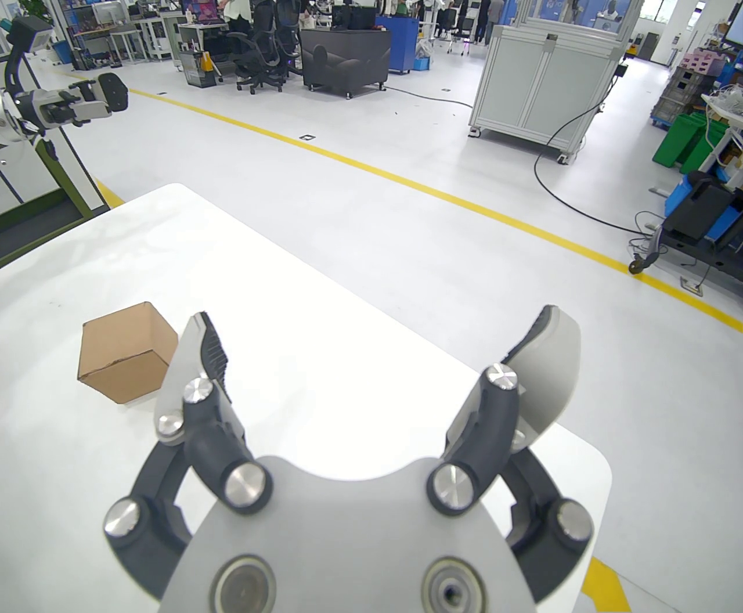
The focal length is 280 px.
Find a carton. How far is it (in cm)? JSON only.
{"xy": [124, 360], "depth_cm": 30.0}
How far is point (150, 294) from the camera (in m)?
0.455
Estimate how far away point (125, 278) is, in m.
0.472
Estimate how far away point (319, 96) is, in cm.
315.5
